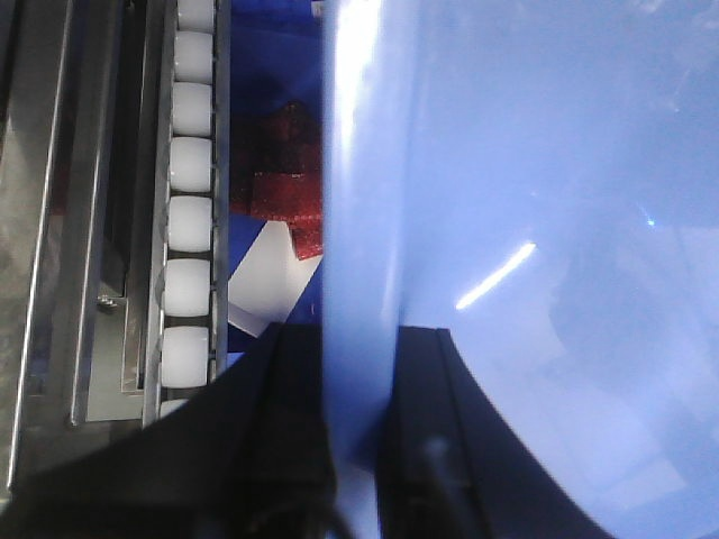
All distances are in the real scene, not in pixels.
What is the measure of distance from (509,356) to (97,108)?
0.254 metres

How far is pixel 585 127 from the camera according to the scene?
17.0 centimetres

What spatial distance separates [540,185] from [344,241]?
10.5cm

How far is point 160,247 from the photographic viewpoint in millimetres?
296

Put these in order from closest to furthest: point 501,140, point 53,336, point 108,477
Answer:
point 108,477 → point 501,140 → point 53,336

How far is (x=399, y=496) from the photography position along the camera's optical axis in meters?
0.076

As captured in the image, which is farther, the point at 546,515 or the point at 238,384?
the point at 238,384

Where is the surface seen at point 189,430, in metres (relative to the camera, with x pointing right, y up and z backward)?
(-0.020, -0.024, -0.072)

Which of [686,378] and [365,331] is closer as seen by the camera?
[365,331]

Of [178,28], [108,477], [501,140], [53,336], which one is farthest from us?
[178,28]

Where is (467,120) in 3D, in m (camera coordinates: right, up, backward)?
(0.035, 0.036, -0.162)

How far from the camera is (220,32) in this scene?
0.344m

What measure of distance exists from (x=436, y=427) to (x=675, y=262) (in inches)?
5.34

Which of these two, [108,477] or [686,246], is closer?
[108,477]

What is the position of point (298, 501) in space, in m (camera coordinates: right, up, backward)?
(-0.006, -0.032, -0.070)

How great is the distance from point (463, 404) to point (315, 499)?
28 millimetres

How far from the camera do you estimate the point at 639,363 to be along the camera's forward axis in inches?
7.04

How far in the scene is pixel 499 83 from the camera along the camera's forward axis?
0.160 metres

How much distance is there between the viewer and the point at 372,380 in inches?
3.62

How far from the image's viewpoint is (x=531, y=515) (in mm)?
61

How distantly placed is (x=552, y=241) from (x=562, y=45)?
0.058 meters

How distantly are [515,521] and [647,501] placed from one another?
149 mm

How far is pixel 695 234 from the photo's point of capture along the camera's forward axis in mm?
180
